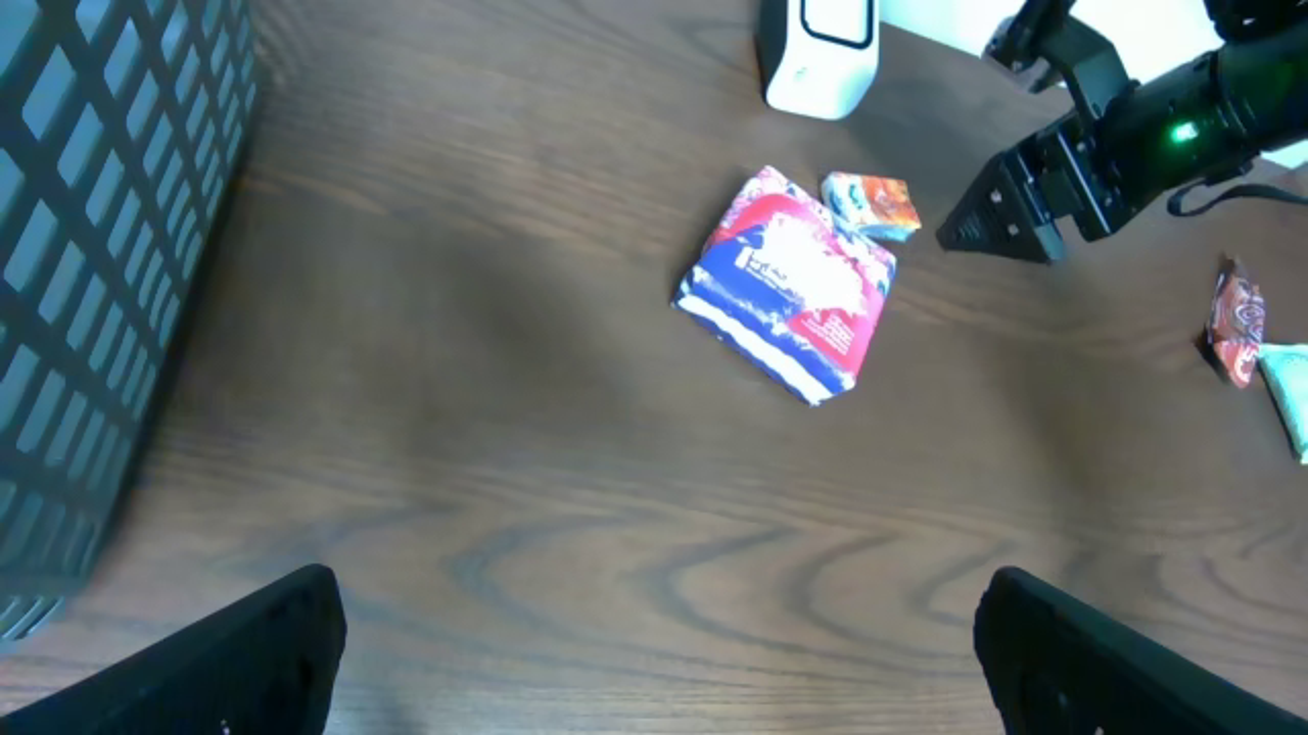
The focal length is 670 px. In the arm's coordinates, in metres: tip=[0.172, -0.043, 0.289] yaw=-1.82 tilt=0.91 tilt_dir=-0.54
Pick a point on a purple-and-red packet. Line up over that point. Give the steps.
Purple-and-red packet: at (787, 278)
Going straight down, the gripper lands at: (459, 635)
Error right in the picture ≈ 0.182 m
Error up in the picture ≈ 0.226 m
Picture right, in the arm's axes = (cos(yaw), sin(yaw)) = (cos(-1.82), sin(-1.82)) = (-0.247, -0.969)
Picture up, in the arm's axes = (-sin(yaw), cos(yaw)) = (0.969, -0.247)
Move = error right × picture right + error up × picture up = 0.182 × (-0.247, -0.969) + 0.226 × (0.969, -0.247) = (0.174, -0.232) m
Goal = tip + move = (0.172, -0.043) + (0.174, -0.232) = (0.346, -0.275) m
Length of the move = √(0.174² + (-0.232)²) = 0.290 m
Lined up already (within 0.02 m)? 0.290 ≥ 0.02, so no
